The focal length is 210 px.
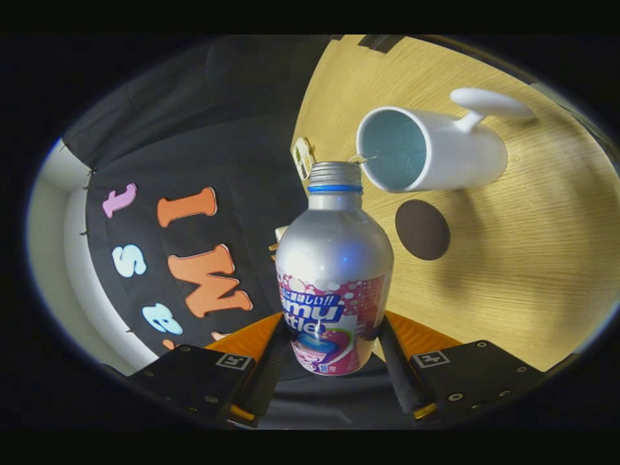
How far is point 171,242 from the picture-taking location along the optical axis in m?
0.616

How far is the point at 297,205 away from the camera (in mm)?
703

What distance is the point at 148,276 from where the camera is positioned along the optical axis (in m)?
0.595

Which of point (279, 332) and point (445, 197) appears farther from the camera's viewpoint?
point (445, 197)

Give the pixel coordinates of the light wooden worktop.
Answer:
[527,271]

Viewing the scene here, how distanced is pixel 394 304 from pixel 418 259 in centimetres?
13.2

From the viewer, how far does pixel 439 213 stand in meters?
0.168

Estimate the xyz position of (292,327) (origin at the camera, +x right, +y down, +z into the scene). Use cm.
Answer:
(-1.1, 6.4, 11.2)

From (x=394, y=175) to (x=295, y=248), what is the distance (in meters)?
0.081

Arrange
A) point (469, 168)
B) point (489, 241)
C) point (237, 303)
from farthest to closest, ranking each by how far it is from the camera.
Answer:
point (237, 303) → point (489, 241) → point (469, 168)

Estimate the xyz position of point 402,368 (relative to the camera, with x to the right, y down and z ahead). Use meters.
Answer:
(0.039, 0.068, 0.068)

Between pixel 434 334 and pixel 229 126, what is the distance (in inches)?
32.61

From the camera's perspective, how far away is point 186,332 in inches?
24.88

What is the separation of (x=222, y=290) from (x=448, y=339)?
0.710 m

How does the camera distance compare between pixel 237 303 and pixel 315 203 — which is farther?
pixel 237 303

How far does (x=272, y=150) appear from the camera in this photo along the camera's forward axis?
671 mm

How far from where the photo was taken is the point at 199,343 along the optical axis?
0.646m

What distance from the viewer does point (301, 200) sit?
2.309 feet
